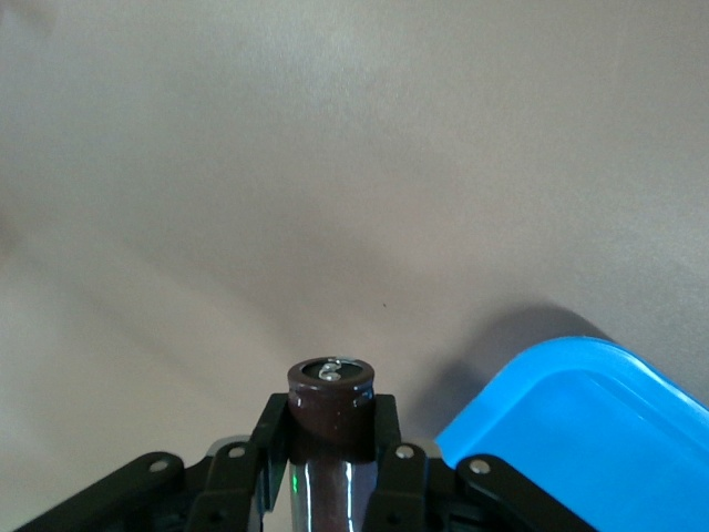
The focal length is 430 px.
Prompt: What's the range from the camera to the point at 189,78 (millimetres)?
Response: 242 mm.

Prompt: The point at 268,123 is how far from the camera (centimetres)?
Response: 23.4 cm or so.

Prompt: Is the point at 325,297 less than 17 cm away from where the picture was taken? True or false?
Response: False.

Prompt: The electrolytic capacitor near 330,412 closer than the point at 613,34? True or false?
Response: True.

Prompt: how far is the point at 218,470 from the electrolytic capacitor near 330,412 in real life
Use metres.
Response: roughly 0.037 m

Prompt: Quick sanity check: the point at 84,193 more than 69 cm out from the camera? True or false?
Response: False.

